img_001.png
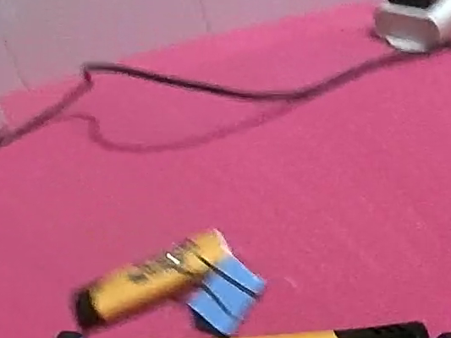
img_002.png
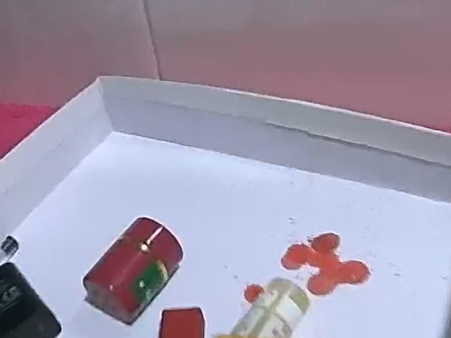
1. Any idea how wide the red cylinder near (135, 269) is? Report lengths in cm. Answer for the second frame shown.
3.0 centimetres
